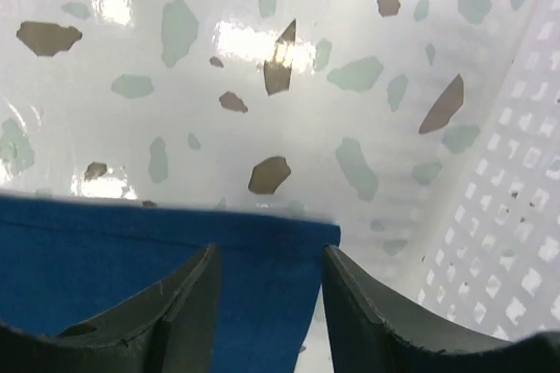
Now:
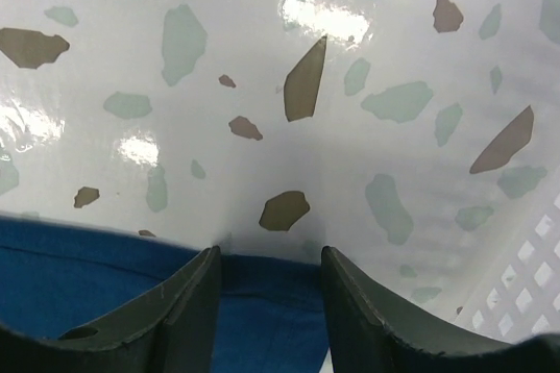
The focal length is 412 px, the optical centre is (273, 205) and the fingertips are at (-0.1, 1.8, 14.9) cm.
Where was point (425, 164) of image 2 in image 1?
[383, 127]
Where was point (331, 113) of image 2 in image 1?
[303, 86]
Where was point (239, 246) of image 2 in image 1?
[232, 209]
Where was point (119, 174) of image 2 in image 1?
[125, 149]
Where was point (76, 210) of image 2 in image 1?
[85, 185]
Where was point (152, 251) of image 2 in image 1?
[154, 219]
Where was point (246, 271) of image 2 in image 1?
[239, 227]
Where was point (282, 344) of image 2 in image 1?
[274, 302]
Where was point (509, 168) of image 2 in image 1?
[449, 127]
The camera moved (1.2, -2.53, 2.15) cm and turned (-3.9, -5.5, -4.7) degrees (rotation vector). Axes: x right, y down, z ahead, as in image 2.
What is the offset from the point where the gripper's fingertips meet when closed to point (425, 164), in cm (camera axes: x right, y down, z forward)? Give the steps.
Match in image 1: (383, 127)
Lens distortion: small
Corrected for the turn = (383, 127) rotated by (3.9, 5.5, 4.7) degrees = (436, 106)
Parallax in y = 106 - 164 = -58 px
Pixels from centre = 106 - 205 = -99 px
Depth = (focal length · move down - pixels from centre · move ahead) / parallax = (412 · (-2.53) - (-99) · 2.15) / (-58) = (-1042.36 - (-212.85)) / (-58) = -829.51 / (-58) = 14.3 cm
Right of the camera = (x - centre x) · depth / focal length = (425 - 273) · 14.3 / 412 = 5.3 cm
Down from the camera = (y - centre y) · depth / focal length = (164 - 205) · 14.3 / 412 = -1.4 cm
Offset = (right, down, depth) - fingertips = (5.3, -1.4, 14.3) - (-0.1, 1.8, 14.9) = (5.4, -3.2, -0.6) cm
Between the fingers? no
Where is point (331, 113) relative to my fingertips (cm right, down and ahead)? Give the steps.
Match in image 1: (303, 86)
Lens distortion: small
Corrected for the turn = (303, 86) rotated by (3.9, 5.5, 4.7) degrees = (356, 58)
Parallax in y = 58 - 113 = -55 px
Pixels from centre = 58 - 205 = -147 px
Depth = (focal length · move down - pixels from centre · move ahead) / parallax = (412 · (-2.53) - (-147) · 2.15) / (-55) = (-1042.36 - (-316.05)) / (-55) = -726.31 / (-55) = 13.2 cm
Right of the camera = (x - centre x) · depth / focal length = (331 - 273) · 13.2 / 412 = 1.9 cm
Down from the camera = (y - centre y) · depth / focal length = (113 - 205) · 13.2 / 412 = -2.9 cm
Offset = (right, down, depth) - fingertips = (1.9, -2.9, 13.2) - (-0.1, 1.8, 14.9) = (2.0, -4.7, -1.7) cm
Between the fingers? no
